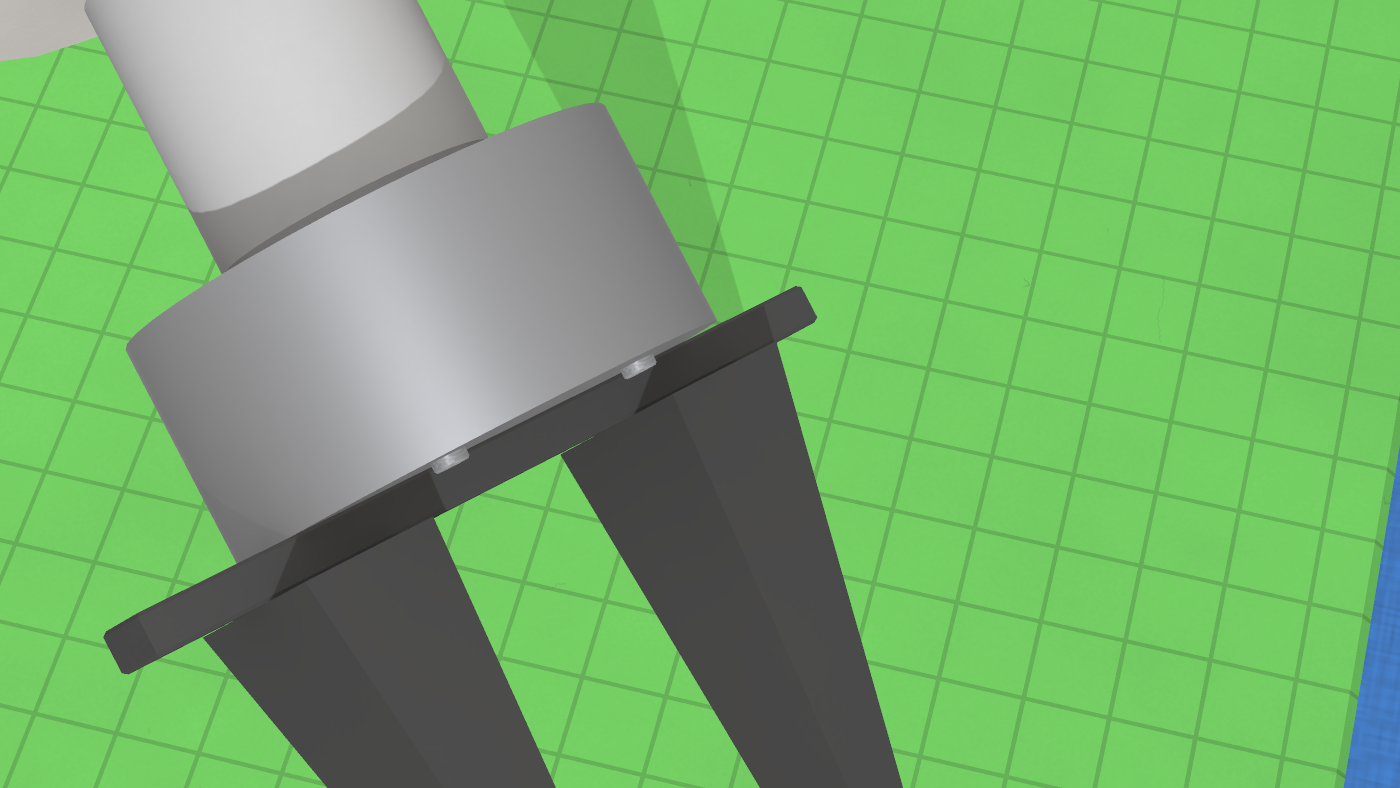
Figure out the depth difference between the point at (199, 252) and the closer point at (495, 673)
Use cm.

26.5

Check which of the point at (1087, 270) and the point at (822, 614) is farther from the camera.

point at (1087, 270)

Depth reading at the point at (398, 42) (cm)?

38.9

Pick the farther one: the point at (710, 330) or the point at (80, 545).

point at (80, 545)

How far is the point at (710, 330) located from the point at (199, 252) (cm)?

24.5

